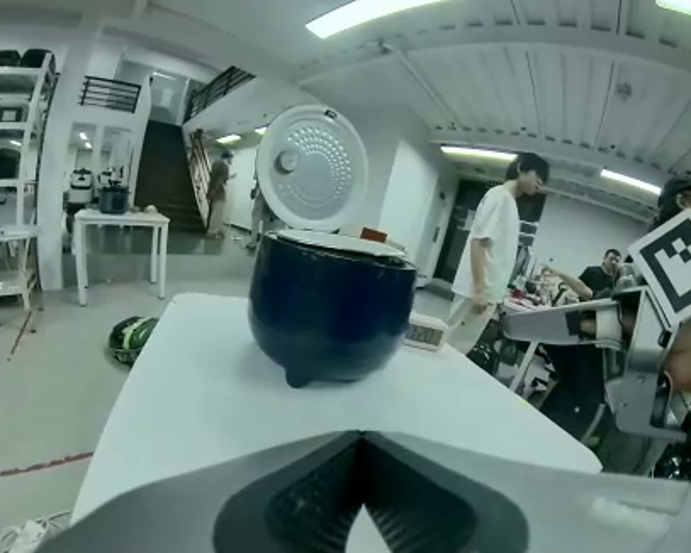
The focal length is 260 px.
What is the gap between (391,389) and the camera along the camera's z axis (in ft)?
1.343

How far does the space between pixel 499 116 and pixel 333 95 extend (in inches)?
91.76

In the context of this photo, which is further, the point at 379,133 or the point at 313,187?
the point at 379,133

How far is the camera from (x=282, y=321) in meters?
0.344

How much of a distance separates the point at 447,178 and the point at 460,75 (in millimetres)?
2668

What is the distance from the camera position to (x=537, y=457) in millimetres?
272

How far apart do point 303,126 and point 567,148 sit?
3837 mm

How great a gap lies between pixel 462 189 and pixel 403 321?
5.648 meters

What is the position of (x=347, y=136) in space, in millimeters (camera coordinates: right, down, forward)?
(2, -315, 547)

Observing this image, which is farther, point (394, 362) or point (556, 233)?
point (556, 233)

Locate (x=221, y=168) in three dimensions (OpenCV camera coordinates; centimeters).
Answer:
(-224.1, -198.9, 433.1)

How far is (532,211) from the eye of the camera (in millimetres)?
4233

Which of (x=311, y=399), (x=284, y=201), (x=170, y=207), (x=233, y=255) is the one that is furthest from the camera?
(x=170, y=207)

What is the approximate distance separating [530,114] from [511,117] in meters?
0.268

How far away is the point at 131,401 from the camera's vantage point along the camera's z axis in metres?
0.247

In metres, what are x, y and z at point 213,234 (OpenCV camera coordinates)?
(-2.477, -0.814, 4.560)

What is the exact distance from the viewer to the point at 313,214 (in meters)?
0.551

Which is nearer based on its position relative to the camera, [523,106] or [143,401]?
[143,401]

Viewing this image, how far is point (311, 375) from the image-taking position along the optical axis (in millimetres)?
361

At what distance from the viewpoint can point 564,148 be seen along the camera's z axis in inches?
100.63

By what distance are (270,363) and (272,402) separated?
0.098 m

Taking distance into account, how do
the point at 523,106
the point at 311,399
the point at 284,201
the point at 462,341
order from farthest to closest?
the point at 523,106 → the point at 462,341 → the point at 284,201 → the point at 311,399

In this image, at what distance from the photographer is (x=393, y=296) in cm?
35.1
